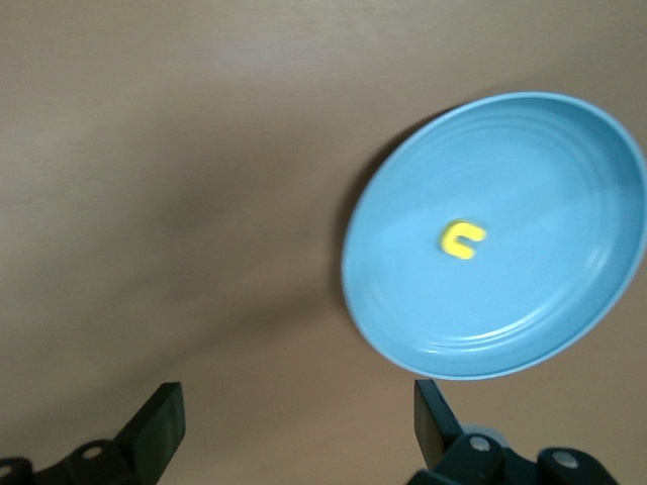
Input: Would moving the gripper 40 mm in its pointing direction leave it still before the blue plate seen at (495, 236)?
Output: yes
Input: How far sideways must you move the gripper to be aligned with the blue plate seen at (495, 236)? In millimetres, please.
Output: 127 to the right
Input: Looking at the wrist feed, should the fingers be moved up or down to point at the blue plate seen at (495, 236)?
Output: up
